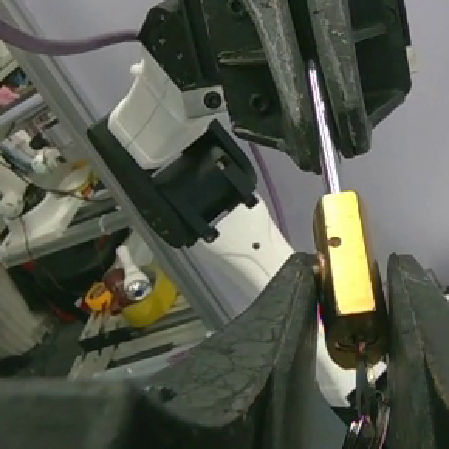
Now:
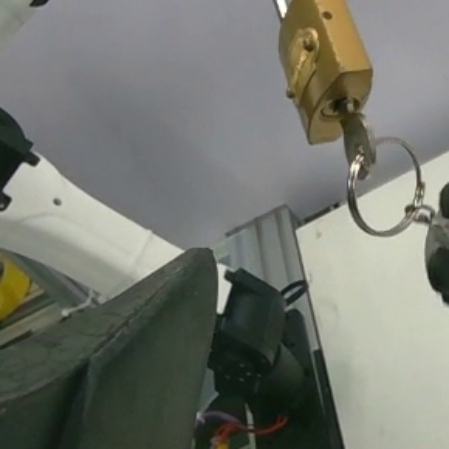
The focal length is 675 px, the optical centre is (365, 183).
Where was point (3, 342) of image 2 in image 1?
[149, 348]
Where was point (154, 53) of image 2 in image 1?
hidden
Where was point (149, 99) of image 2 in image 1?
hidden
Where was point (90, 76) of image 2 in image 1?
hidden
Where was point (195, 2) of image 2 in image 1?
hidden
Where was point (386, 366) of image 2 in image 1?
out of view
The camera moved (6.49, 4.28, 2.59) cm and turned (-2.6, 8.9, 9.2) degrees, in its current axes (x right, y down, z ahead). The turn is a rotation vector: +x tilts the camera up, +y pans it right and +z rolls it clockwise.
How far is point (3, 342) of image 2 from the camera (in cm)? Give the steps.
Match in image 1: (149, 348)
Lens distortion: small
With the camera's turn undone = (149, 348) rotated by (2.6, -8.9, -9.2) degrees = (59, 368)
Parallax in x = 59 - 3 = 56 px
Pixels from centre = 59 - 365 = -306 px
Depth = (focal length * move right - pixels from centre * move ahead) / parallax = (675 * 6.49 - (-306) * 2.59) / 56 = (4380.75 - (-792.54)) / 56 = 5173.29 / 56 = 92.4 cm
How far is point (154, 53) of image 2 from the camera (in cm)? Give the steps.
Match in image 1: hidden, so can't triangulate
Depth ≈ 73.6 cm
